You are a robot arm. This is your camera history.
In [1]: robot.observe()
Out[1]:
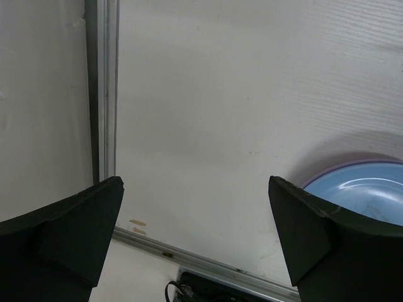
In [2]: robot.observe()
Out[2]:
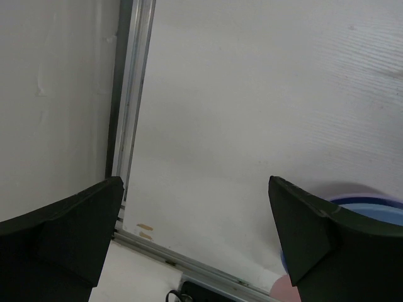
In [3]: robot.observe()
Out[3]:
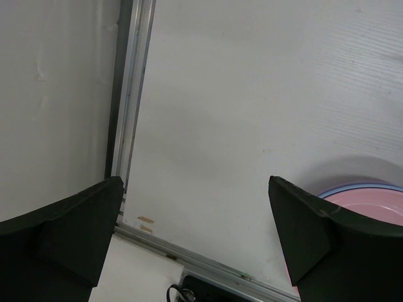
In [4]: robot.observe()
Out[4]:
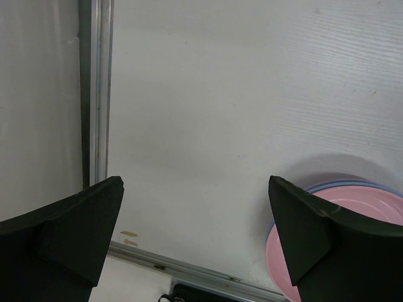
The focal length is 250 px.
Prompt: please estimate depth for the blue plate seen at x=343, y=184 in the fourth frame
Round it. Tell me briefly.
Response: 12 inches.

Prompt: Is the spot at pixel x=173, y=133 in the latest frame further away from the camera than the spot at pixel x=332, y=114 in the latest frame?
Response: yes

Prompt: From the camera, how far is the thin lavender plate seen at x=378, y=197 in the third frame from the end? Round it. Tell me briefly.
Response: About 12 inches from the camera.

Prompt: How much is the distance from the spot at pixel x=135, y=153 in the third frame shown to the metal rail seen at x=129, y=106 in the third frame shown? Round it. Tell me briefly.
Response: 3 inches

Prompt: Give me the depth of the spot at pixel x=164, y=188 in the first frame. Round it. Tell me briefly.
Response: Around 15 inches.

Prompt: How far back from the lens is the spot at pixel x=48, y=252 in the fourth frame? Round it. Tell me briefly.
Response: Approximately 3 inches.

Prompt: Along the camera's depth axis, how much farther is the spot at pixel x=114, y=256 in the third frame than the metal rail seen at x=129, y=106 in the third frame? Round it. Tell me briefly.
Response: The gap is 3 inches.

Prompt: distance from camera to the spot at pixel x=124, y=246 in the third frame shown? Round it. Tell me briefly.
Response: About 18 inches.

